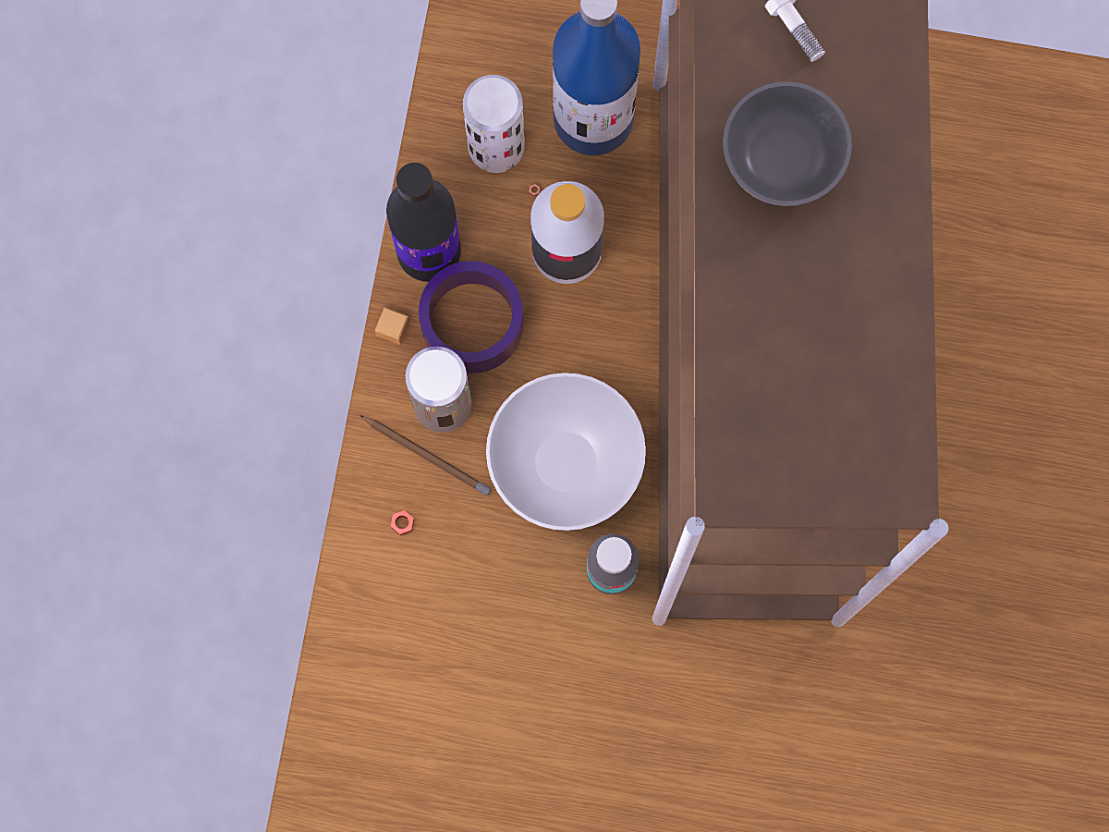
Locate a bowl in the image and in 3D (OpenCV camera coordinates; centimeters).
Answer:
(786, 143), at (15.9, -18.6, 163.9)

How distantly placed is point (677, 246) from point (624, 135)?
23.9cm

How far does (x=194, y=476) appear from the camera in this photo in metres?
3.141

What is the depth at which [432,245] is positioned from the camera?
6.911 ft

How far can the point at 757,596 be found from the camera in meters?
2.162

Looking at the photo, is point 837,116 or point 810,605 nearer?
point 837,116

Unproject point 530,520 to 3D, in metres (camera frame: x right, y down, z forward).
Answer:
(-0.021, 0.093, 2.123)

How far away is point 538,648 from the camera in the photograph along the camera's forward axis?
2.163 metres

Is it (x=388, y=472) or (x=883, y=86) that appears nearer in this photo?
(x=883, y=86)

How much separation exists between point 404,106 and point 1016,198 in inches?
47.21

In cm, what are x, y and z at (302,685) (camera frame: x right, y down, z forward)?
(-22.7, 24.3, 215.7)

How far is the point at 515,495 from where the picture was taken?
85.13 inches

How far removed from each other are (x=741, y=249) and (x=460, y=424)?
2.010ft

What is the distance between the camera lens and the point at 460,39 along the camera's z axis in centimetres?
227.2

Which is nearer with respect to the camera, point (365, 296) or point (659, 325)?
point (659, 325)

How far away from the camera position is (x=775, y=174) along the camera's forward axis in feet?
5.363

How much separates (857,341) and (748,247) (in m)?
0.098

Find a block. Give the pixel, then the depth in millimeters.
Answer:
(392,325), 2195 millimeters

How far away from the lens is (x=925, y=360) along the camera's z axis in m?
1.614
